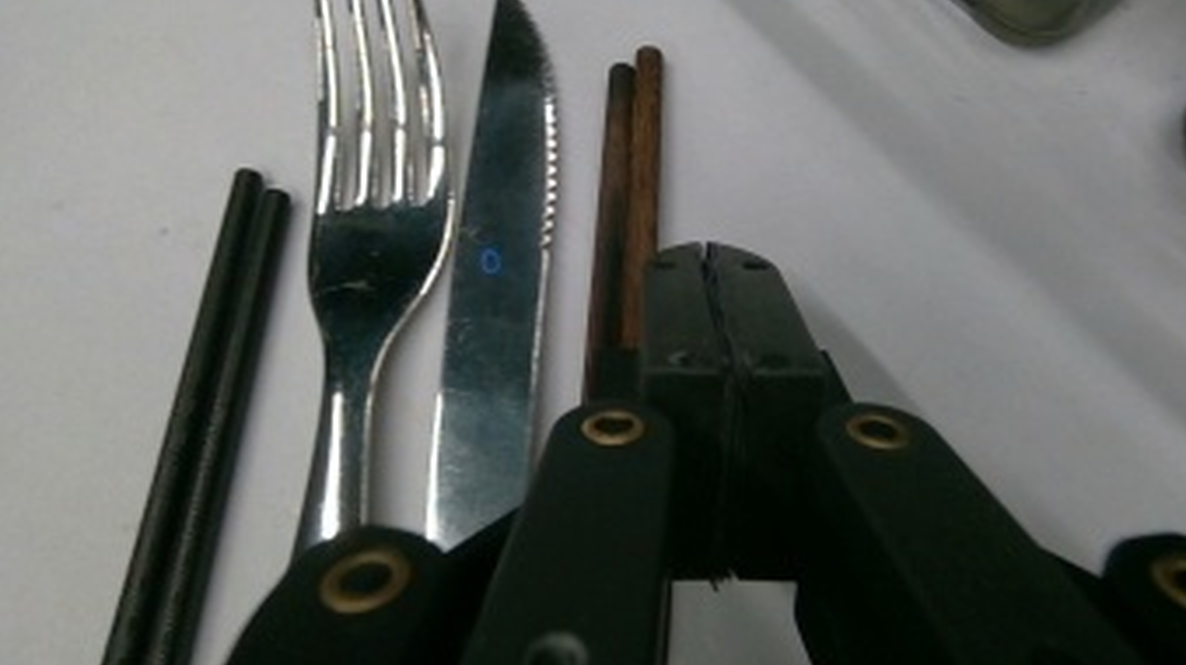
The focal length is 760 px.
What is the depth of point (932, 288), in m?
0.113
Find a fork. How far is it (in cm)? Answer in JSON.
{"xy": [365, 239], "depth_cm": 12.2}
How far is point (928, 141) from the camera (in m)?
0.122
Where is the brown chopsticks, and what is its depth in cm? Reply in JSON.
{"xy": [627, 204], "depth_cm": 12.2}
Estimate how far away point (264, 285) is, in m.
0.122
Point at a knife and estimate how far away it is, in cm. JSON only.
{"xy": [498, 302], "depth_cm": 11.5}
